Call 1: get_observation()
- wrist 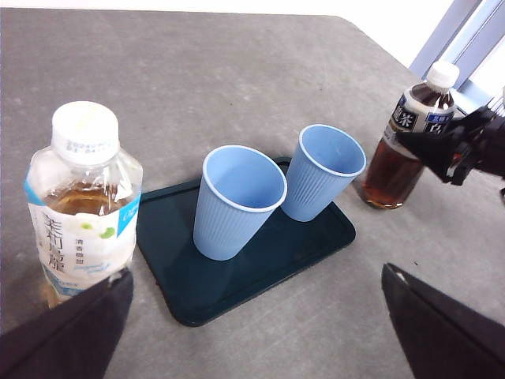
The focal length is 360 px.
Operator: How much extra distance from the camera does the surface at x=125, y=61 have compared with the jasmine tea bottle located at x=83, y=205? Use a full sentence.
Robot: With the jasmine tea bottle located at x=83, y=205 set to zero depth, the surface at x=125, y=61 sits at 38.3 cm.
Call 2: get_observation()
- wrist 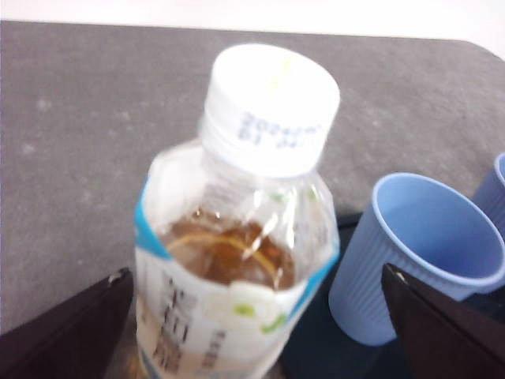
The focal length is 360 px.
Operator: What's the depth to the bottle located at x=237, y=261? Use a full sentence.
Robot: The distance between the camera and the bottle located at x=237, y=261 comes out to 9.1 cm.
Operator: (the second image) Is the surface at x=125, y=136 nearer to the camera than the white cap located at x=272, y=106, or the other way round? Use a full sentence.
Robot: Between the white cap located at x=272, y=106 and the surface at x=125, y=136, the one that comes first in depth is the white cap located at x=272, y=106.
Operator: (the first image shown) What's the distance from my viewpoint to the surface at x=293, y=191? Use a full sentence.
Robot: In camera coordinates, the surface at x=293, y=191 has a depth of 43.7 cm.
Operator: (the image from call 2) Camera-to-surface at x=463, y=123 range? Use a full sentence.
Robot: Relative to the camera, the surface at x=463, y=123 sits at a depth of 57.4 cm.
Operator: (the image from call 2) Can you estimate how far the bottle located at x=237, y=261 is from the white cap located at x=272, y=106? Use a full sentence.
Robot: A straight line from the white cap located at x=272, y=106 to the bottle located at x=237, y=261 would be 4.0 cm long.
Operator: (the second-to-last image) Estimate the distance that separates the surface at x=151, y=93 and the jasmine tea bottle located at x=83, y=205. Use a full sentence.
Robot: The real-world distance between the surface at x=151, y=93 and the jasmine tea bottle located at x=83, y=205 is approximately 39.1 cm.
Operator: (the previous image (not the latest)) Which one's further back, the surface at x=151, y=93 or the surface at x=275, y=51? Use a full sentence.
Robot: Between the surface at x=151, y=93 and the surface at x=275, y=51, the object deeper in the scene is the surface at x=275, y=51.
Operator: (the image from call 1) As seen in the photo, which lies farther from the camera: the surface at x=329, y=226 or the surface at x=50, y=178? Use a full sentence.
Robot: Of the surface at x=329, y=226 and the surface at x=50, y=178, the camera is farther from the surface at x=329, y=226.
